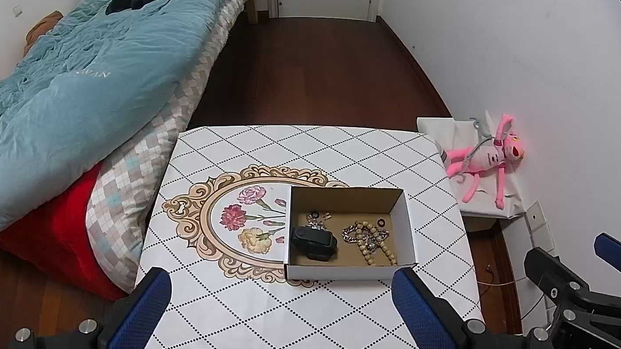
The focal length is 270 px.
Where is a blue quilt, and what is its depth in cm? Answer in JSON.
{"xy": [80, 82], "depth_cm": 40.7}
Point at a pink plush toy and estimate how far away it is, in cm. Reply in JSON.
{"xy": [493, 156], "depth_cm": 70.2}
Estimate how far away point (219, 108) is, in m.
1.280
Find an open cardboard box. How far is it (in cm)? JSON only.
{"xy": [408, 231], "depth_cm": 34.8}
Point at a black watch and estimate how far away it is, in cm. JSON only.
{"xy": [315, 242], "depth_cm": 35.8}
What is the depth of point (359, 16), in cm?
192.2
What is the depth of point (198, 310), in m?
0.355
